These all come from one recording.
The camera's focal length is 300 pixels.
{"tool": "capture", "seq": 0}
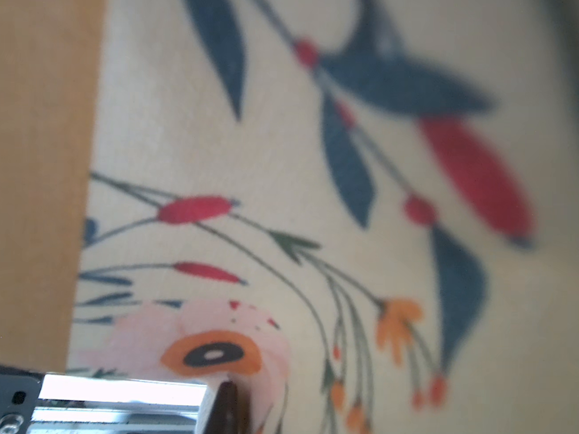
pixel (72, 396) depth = 17 cm.
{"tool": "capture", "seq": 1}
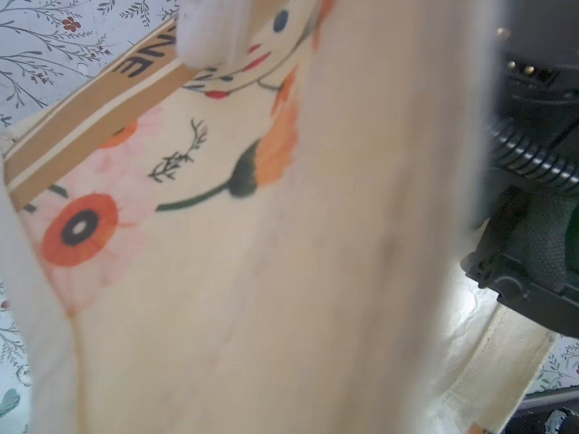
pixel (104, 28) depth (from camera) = 28 cm.
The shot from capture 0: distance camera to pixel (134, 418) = 20 cm.
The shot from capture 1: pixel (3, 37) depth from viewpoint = 24 cm.
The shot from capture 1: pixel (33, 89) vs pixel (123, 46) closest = Pixel (33, 89).
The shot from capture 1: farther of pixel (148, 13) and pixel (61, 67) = Pixel (148, 13).
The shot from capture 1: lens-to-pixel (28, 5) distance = 25 cm.
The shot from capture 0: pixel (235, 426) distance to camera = 7 cm.
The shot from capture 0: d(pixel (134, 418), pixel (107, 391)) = 3 cm.
